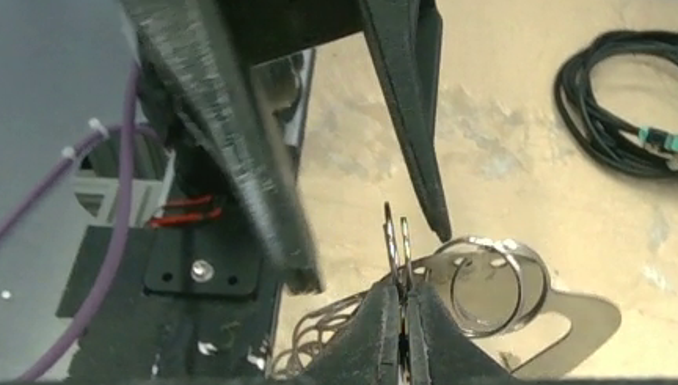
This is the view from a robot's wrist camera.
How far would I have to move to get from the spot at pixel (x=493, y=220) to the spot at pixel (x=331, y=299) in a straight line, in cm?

About 12.7 cm

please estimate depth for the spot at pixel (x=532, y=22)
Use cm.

About 61.3 cm

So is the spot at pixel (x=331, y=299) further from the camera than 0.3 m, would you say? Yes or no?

Yes

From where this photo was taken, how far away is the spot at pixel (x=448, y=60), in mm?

About 579 mm

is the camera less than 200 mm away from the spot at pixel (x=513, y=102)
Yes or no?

No

